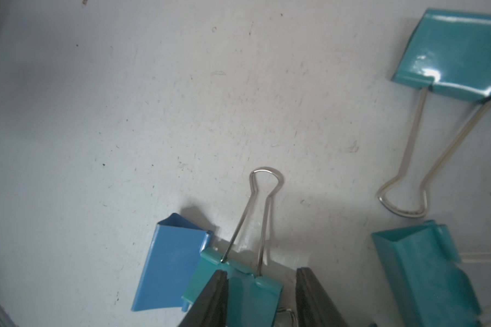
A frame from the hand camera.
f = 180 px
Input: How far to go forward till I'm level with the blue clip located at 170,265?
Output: The blue clip located at 170,265 is 8mm ahead.
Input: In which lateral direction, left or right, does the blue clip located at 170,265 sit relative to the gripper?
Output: Left, that's it.
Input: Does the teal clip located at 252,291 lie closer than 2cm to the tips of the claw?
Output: yep
